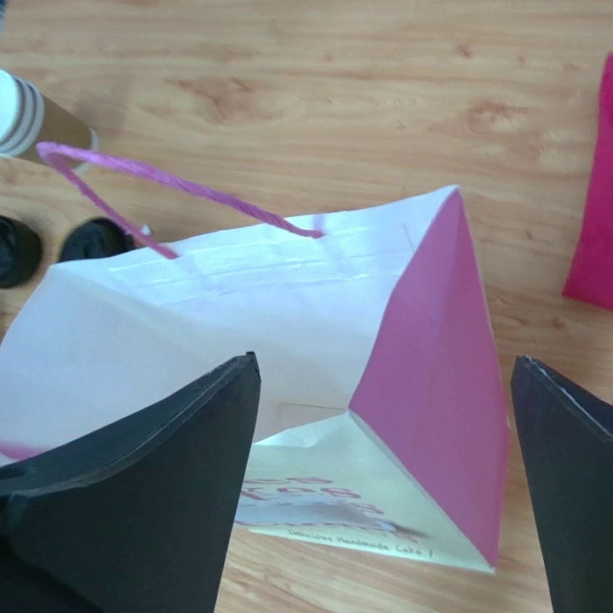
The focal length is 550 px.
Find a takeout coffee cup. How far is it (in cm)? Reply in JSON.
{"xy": [12, 120], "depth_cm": 57.0}
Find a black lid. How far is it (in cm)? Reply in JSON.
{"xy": [99, 239], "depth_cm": 52.6}
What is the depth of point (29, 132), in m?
0.59
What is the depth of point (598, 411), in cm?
10.1
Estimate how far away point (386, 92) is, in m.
0.56
